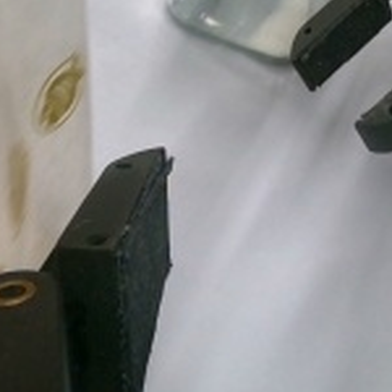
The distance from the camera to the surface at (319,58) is 191 mm.
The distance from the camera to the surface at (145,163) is 101 mm.
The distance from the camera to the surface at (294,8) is 253 mm.
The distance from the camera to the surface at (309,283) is 233 mm.
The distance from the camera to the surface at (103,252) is 74 mm.
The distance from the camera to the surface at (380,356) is 225 mm.
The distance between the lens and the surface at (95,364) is 79 mm.
